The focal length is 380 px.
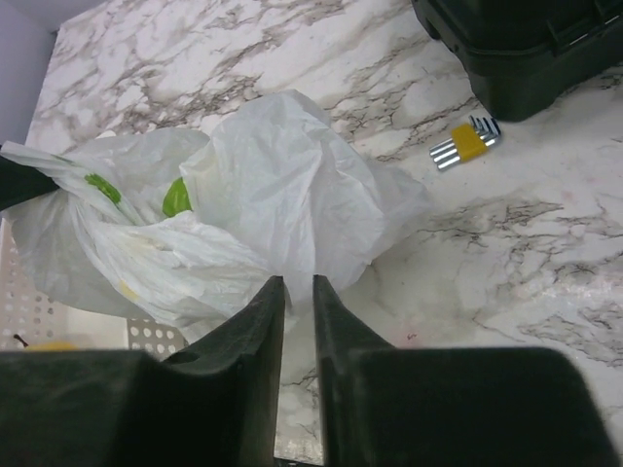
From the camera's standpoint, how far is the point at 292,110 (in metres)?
0.220

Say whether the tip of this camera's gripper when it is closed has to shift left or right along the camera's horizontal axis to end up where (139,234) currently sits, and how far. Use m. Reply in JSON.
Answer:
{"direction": "left", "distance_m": 0.077}

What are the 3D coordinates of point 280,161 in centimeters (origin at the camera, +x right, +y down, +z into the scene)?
(-1.7, -3.8, 20.0)

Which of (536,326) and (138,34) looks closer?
(536,326)

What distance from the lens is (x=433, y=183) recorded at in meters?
0.341

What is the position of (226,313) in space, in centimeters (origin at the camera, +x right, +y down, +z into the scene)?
(-4.1, 3.7, 18.0)

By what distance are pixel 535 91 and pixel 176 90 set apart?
0.454 meters

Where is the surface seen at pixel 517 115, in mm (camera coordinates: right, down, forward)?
(167, -99, 311)

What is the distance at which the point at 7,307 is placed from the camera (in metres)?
0.446

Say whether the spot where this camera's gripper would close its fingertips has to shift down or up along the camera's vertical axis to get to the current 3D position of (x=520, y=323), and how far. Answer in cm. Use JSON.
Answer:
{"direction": "down", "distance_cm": 4.6}

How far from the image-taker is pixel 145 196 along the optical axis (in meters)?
0.224

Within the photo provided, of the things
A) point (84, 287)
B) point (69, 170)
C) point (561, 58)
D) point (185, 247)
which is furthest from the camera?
point (84, 287)

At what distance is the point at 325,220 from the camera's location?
0.630ft

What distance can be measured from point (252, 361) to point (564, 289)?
0.924 ft

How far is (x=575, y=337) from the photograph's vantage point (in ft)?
0.870

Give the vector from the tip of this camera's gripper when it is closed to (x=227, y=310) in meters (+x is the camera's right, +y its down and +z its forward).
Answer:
(-0.035, 0.016, 0.030)

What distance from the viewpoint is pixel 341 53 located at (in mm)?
430

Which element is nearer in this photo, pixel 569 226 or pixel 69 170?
pixel 69 170

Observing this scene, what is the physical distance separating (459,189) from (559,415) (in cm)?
32.3

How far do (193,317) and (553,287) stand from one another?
0.831ft

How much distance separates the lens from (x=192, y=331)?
200 millimetres

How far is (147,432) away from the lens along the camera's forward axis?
0.119 ft

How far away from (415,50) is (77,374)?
428 millimetres

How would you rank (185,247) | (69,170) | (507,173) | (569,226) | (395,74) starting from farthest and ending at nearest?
(395,74) > (507,173) > (569,226) > (69,170) > (185,247)

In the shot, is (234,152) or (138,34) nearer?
(234,152)

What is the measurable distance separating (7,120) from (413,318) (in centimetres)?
82.5

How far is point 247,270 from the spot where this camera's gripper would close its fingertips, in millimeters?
36
